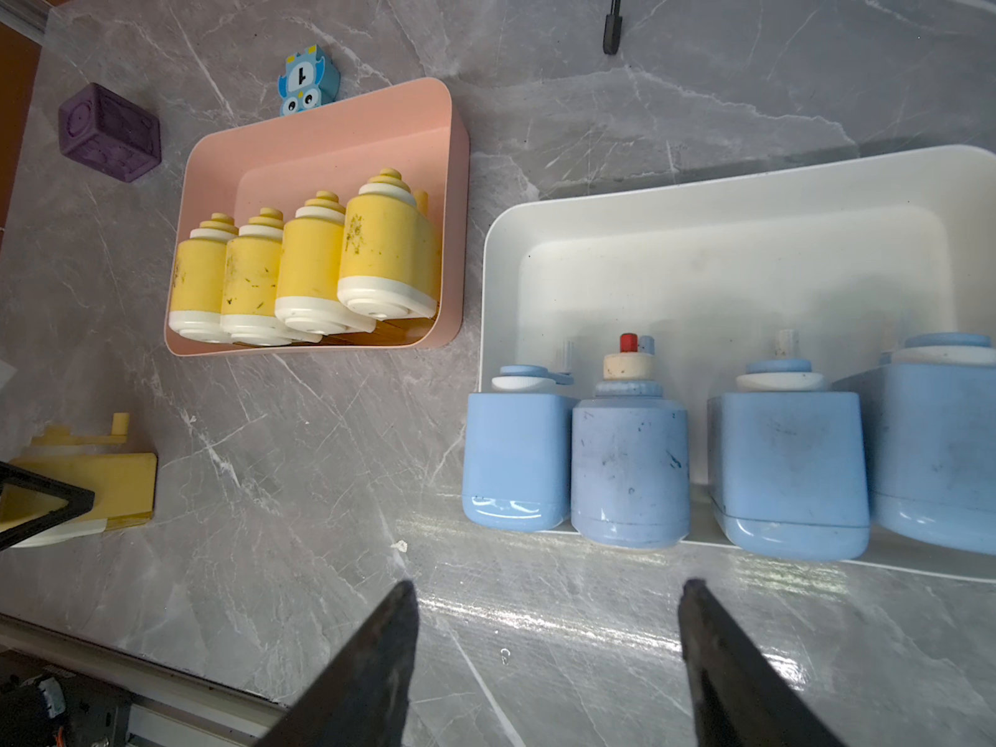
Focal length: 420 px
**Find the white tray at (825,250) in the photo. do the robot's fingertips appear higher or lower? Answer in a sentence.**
The robot's fingertips are lower in the photo.

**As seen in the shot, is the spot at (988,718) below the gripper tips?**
Yes.

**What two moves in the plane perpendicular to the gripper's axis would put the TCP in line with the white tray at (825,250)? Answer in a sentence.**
Aligning the claw with the white tray at (825,250) in the gripper's own frame takes 16.1 centimetres right and 3.4 centimetres up.

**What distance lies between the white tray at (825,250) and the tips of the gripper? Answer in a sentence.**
The fingertips are 25.0 centimetres from the white tray at (825,250).

